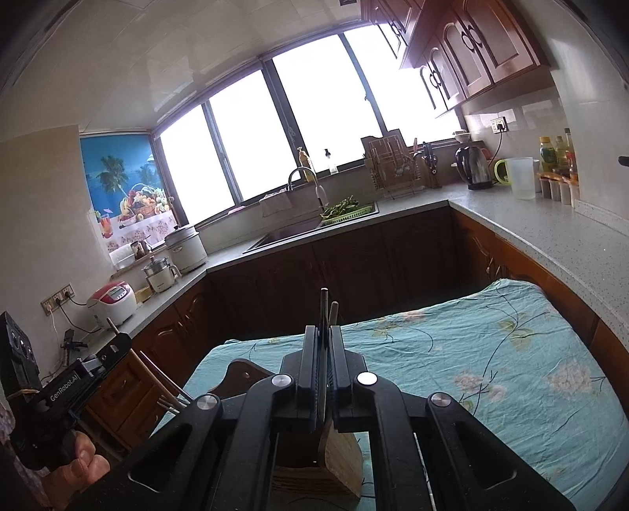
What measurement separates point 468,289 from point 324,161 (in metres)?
1.278

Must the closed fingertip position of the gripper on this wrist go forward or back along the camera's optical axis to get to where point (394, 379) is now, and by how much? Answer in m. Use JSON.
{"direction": "forward", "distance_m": 0.197}

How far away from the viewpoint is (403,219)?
107.1 centimetres

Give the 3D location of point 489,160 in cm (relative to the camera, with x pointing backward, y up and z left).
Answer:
(-102.6, 62.4, -97.5)

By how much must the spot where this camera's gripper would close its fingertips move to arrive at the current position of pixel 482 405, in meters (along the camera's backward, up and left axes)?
(-0.090, -0.136, -0.205)

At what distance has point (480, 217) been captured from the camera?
0.661m

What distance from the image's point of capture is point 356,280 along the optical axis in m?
1.249

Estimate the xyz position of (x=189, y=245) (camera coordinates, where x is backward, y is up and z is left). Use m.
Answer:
(-1.475, 0.165, 0.880)

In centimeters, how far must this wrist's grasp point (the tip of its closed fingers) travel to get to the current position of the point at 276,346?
41.2

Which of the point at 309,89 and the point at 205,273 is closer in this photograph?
the point at 205,273

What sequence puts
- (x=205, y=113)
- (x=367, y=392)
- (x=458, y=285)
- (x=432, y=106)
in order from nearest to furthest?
(x=367, y=392) < (x=458, y=285) < (x=432, y=106) < (x=205, y=113)

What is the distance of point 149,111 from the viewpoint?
4.662 feet

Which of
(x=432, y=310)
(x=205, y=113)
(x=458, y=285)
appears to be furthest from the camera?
(x=205, y=113)

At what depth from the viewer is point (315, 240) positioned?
1.193 metres

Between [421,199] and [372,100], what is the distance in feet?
3.198

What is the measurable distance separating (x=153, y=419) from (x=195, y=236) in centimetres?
121.2

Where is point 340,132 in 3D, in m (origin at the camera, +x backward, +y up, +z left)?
(-1.609, 1.030, -0.158)

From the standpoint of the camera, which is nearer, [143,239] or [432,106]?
[432,106]

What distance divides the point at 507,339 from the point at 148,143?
2.796 meters

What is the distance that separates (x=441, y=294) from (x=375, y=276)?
0.381m

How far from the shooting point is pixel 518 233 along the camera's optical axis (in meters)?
0.459

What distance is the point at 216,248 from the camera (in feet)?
6.579

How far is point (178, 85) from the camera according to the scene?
1.318m

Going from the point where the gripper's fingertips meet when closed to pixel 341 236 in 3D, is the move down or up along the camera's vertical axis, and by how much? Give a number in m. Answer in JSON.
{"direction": "up", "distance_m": 0.199}

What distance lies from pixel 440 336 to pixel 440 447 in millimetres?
370

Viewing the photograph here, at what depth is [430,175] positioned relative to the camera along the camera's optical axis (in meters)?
1.298

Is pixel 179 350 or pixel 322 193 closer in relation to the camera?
pixel 179 350
